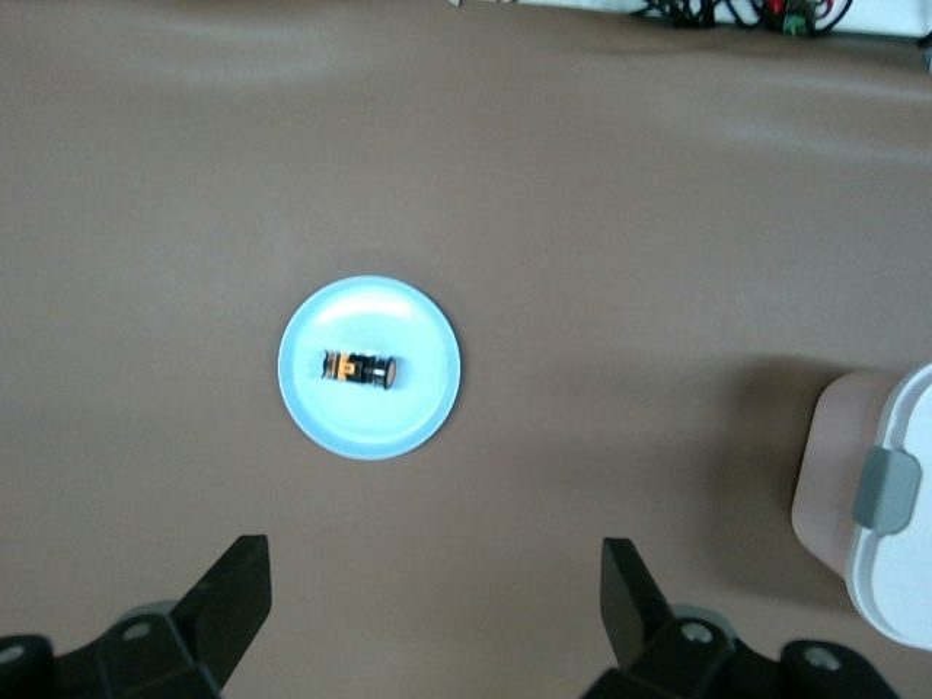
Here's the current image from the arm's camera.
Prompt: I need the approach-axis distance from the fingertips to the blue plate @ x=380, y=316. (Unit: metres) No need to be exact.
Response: Around 0.43 m to go.

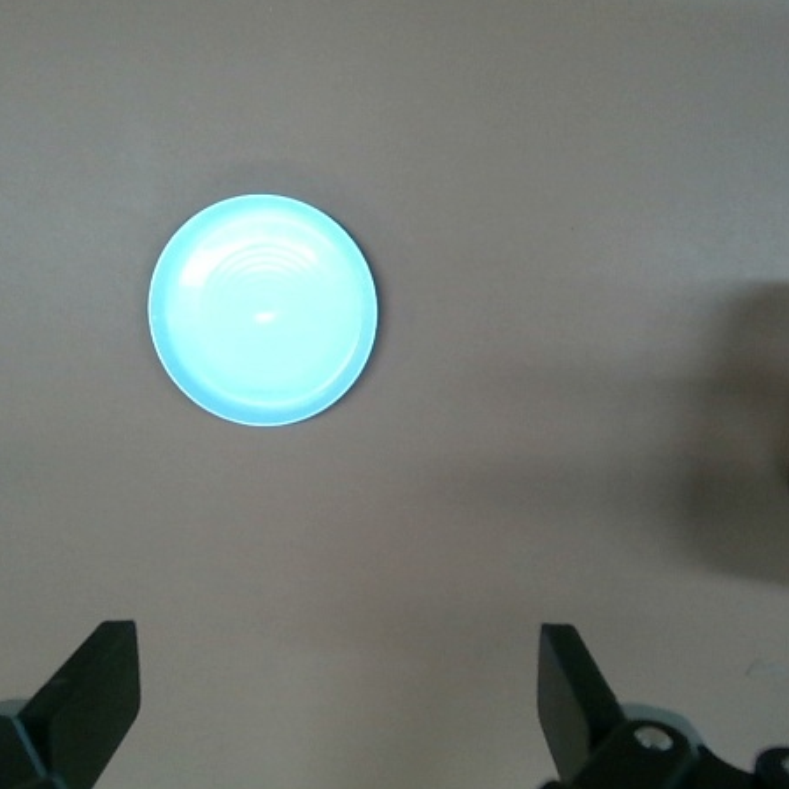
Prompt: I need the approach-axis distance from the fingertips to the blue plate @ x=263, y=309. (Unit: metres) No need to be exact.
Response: Around 0.41 m to go.

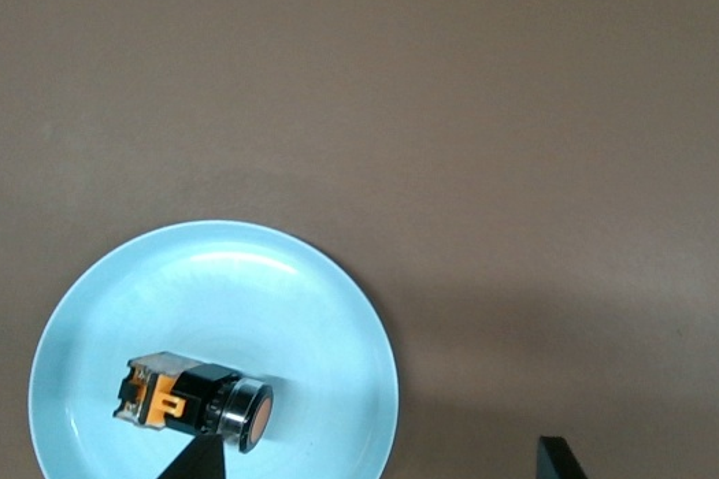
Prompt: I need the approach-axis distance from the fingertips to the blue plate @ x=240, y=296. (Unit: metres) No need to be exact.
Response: Around 0.12 m to go.

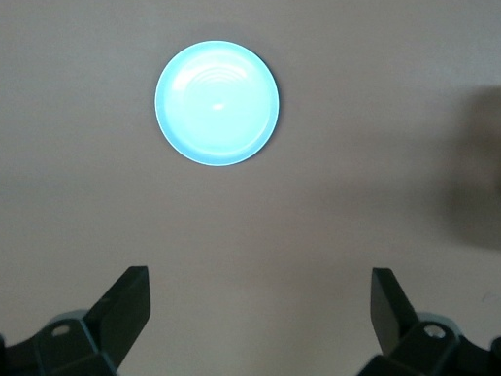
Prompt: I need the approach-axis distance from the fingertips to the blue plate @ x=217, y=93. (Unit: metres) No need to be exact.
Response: Around 0.42 m to go.

